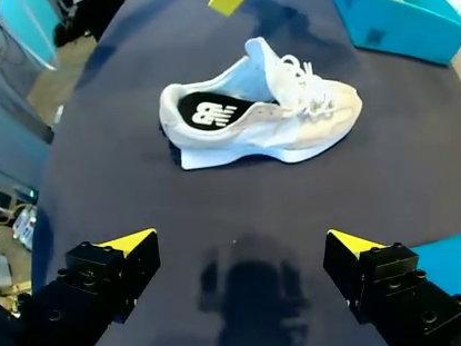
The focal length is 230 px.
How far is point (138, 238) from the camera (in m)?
0.089
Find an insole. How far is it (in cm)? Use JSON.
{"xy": [210, 111], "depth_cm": 30.1}
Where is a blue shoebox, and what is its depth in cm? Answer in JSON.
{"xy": [420, 26], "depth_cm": 33.6}
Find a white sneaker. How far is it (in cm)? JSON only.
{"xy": [267, 106], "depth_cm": 24.5}
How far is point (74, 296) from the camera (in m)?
0.046
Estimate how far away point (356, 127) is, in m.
0.352
